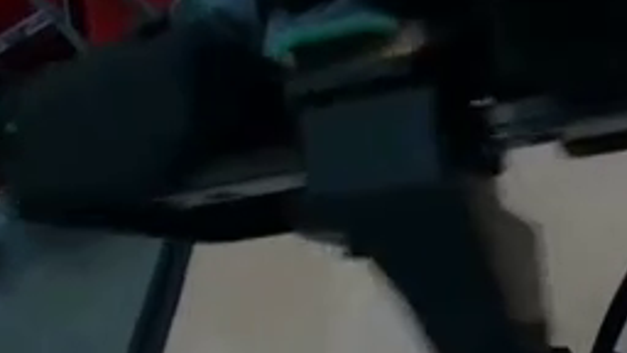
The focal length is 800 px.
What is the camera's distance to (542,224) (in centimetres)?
24.2

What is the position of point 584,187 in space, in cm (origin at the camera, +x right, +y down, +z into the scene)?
(8.6, 0.3, 24.4)

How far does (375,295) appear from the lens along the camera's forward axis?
26.7cm

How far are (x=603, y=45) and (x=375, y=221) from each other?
0.149 feet

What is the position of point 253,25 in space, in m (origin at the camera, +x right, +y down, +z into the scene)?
(-0.030, -0.085, 0.480)

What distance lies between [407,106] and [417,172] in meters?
0.01

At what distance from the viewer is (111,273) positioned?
2307 mm

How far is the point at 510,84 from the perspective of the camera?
126 mm

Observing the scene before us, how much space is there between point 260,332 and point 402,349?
7.0cm

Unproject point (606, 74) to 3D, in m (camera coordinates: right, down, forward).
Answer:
(0.045, -0.016, 0.118)

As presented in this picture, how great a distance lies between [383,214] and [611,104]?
1.59 inches

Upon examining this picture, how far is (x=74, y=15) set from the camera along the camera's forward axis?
2.27 m

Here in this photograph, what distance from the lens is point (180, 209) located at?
5.79 inches

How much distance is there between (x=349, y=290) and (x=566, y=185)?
83 millimetres

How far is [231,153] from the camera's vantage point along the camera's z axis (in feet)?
0.46

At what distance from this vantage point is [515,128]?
13.3 cm

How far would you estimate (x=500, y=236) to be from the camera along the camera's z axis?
5.05 inches
